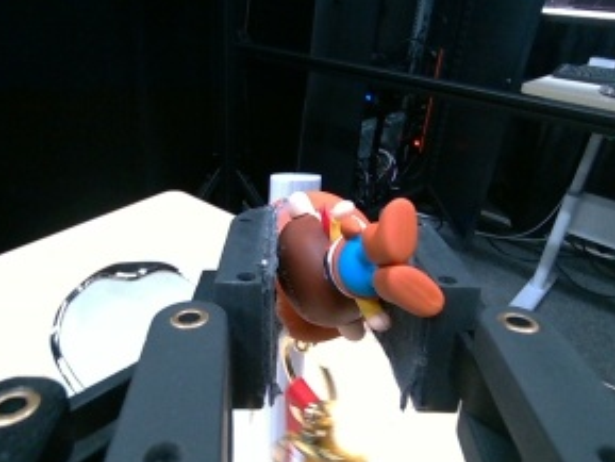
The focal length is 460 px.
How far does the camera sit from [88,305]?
354mm

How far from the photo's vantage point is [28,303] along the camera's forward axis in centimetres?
49.6

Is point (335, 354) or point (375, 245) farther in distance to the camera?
point (335, 354)

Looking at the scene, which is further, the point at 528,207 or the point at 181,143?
the point at 528,207

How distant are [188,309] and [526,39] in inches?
62.46

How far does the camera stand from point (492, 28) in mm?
1561

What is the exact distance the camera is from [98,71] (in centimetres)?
100.9

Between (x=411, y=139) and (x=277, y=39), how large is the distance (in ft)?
2.55

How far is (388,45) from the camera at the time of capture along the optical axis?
173.9cm

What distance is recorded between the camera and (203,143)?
136.5cm

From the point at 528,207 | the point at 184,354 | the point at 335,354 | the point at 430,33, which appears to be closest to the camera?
the point at 184,354

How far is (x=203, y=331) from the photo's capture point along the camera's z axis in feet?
0.22

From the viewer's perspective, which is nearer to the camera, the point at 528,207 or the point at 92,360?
the point at 92,360

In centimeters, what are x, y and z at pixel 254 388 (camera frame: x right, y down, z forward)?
(-1.0, 2.8, 8.2)

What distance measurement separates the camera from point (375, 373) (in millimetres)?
440

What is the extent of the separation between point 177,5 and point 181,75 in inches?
6.70

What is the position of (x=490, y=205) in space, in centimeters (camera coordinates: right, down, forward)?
(83.5, -11.7, 215.0)

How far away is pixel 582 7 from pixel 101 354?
5.514ft

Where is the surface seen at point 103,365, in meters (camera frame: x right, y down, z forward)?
(-0.164, 0.108, 0.364)

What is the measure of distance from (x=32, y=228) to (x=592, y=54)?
1747 millimetres

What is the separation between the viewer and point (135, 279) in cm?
34.1

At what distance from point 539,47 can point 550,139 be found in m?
0.35

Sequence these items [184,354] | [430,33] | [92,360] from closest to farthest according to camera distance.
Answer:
[184,354], [92,360], [430,33]
